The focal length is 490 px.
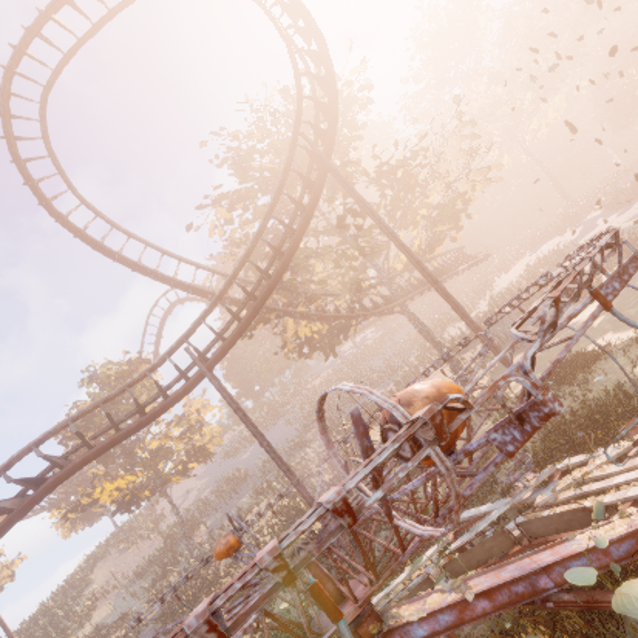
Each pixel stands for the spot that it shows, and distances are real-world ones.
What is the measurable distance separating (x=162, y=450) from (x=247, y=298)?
19556 mm

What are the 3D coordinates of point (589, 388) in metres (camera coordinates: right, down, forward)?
(7.72, 2.03, 13.76)

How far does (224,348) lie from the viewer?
16.8 meters

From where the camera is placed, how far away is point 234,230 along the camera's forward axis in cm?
3017

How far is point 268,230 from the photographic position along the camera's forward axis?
95.6 ft

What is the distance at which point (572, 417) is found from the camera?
12.7m

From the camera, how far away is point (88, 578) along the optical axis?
2043 inches

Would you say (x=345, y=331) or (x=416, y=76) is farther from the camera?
(x=416, y=76)

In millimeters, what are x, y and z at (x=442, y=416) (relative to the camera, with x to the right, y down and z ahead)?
(488, 390, 1908)

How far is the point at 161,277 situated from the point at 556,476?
18.5m

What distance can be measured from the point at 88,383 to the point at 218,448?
41282 millimetres

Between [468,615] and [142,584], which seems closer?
[468,615]

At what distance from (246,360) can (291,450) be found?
23.8m

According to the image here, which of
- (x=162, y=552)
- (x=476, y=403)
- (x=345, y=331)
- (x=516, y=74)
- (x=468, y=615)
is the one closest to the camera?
(x=476, y=403)

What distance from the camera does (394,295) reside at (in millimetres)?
28857

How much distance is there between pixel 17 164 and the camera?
2157 cm

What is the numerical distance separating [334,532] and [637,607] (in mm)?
3304

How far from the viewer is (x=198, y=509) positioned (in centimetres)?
4710

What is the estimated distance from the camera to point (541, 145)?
252ft

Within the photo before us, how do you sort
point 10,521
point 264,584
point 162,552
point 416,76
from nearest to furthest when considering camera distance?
point 264,584 < point 10,521 < point 162,552 < point 416,76

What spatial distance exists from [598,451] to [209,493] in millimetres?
50558

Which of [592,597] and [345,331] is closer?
[592,597]

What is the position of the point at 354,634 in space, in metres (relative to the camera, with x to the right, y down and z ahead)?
(0.43, 3.81, 5.66)
